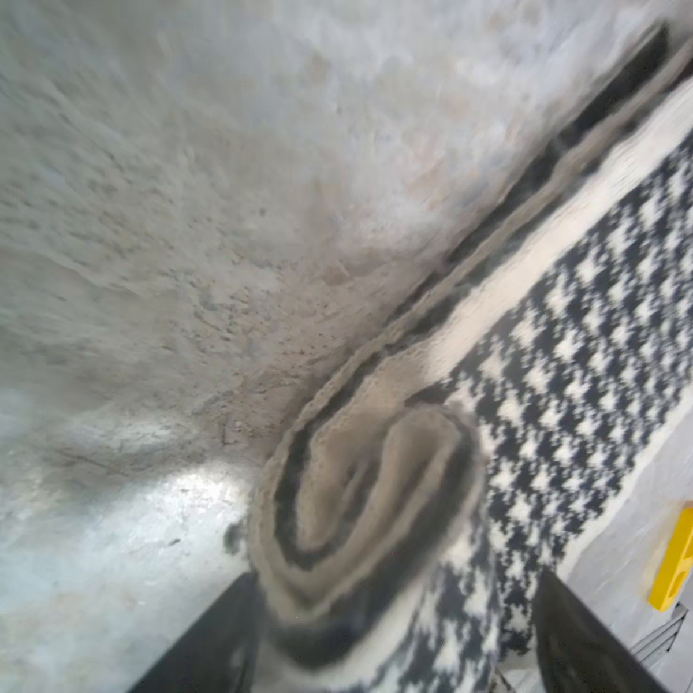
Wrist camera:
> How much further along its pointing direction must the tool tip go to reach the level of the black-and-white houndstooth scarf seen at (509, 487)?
About 6.9 cm, forward only.
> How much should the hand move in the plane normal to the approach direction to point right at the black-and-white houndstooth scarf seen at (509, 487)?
Shift 4.8 cm to the right and 3.9 cm down.
